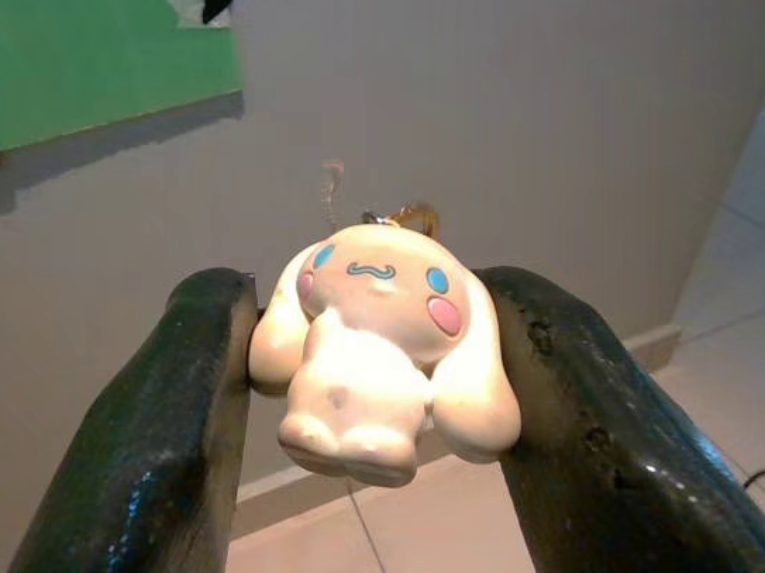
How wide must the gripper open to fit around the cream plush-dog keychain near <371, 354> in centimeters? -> 3.7
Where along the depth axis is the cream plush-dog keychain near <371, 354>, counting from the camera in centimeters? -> 7.6
